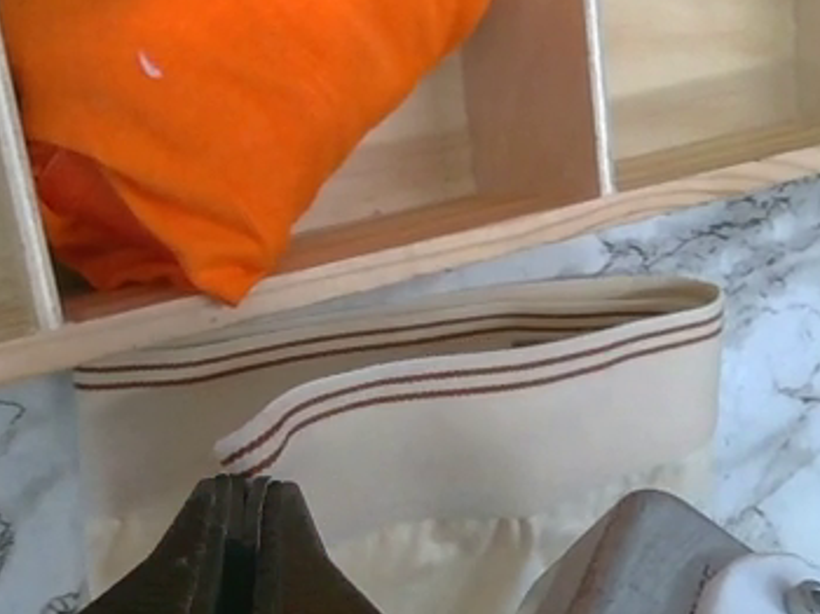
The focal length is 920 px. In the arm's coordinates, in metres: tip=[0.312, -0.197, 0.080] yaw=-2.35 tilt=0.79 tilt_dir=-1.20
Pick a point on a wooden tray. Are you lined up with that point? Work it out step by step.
Wooden tray: pixel (750, 1)
Where the gripper would land if lowered vertically: (158, 430)
Gap right in the picture ≈ 0.163 m
Gap up in the picture ≈ 0.105 m
Picture right, in the arm's axes = (cos(yaw), sin(yaw)) = (cos(-2.35), sin(-2.35)) = (-0.703, -0.711)
Picture up, in the arm's axes = (-sin(yaw), cos(yaw)) = (0.711, -0.703)
Move = gap right × picture right + gap up × picture up = 0.163 × (-0.703, -0.711) + 0.105 × (0.711, -0.703) = (-0.040, -0.190) m
New position = tip + move = (0.312, -0.197) + (-0.040, -0.190) = (0.272, -0.387) m
Distance to move = √((-0.040)² + (-0.190)²) = 0.194 m
Lined up (within 0.02 m)? 0.194 ≥ 0.02, so no
